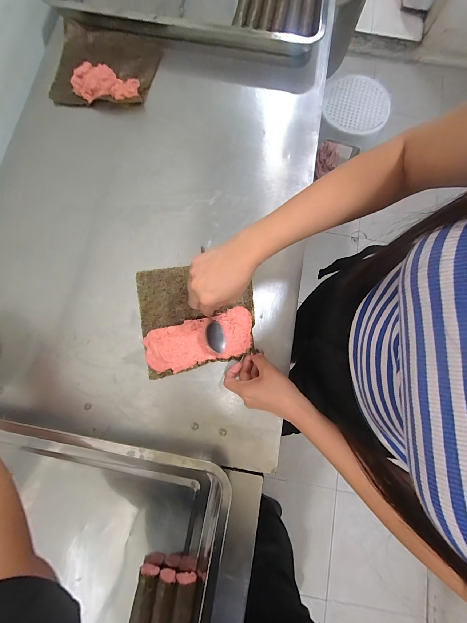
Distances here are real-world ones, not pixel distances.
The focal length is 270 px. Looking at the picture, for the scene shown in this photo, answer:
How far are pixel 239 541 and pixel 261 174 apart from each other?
63.3cm

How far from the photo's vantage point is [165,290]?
473 millimetres

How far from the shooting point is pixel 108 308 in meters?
0.468

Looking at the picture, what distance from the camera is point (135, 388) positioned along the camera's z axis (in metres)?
0.444

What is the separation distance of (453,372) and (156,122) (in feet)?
2.163

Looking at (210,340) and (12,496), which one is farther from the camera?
(210,340)

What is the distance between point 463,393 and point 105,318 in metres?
0.474

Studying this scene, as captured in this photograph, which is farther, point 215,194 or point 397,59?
point 397,59

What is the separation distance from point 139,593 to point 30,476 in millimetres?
232

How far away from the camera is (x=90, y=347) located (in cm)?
45.5

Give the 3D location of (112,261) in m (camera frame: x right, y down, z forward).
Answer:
(-0.222, -0.091, 0.485)

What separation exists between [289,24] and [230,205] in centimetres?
45.4

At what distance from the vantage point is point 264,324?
46.3 cm

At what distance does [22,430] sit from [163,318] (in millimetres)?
251

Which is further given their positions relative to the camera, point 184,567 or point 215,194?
point 215,194

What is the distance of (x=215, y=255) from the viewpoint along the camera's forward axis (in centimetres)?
33.3

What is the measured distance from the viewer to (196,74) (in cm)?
59.0

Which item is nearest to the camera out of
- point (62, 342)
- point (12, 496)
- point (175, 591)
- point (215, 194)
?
point (12, 496)

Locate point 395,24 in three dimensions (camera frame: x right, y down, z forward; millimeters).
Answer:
(920, -1633, 1510)

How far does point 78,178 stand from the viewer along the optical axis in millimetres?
524

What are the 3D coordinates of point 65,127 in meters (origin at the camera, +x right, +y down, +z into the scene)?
(-0.342, -0.374, 0.540)

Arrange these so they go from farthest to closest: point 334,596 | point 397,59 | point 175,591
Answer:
1. point 397,59
2. point 334,596
3. point 175,591

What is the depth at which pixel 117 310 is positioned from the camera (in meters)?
0.467
